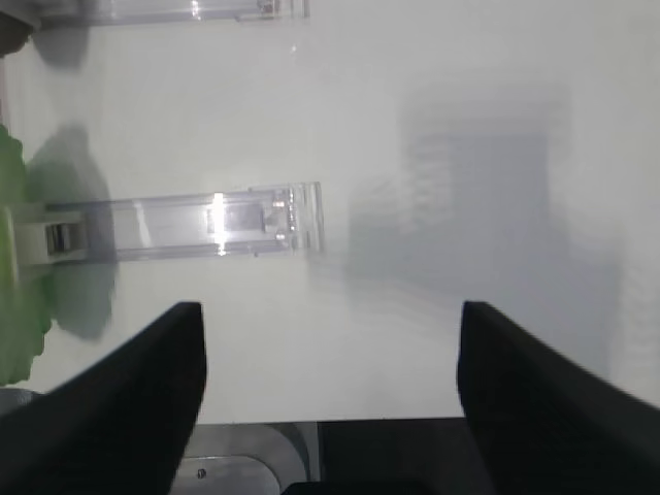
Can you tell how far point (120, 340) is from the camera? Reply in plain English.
Point (120, 340) has a depth from the camera of 28.3 centimetres.
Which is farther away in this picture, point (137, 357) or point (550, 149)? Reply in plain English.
Comparing point (137, 357) with point (550, 149), the object at greater depth is point (550, 149).
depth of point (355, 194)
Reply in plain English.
The picture puts point (355, 194) at a depth of 27.1 centimetres.
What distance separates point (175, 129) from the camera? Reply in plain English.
The z-distance from the camera to point (175, 129) is 27.0 centimetres.
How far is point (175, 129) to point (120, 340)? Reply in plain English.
Point (120, 340) lies at a distance from point (175, 129) of about 12.2 centimetres.
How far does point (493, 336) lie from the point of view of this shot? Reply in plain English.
Looking through the camera, point (493, 336) is about 10.0 centimetres away.
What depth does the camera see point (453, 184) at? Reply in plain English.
Point (453, 184) is at a depth of 26.9 centimetres.
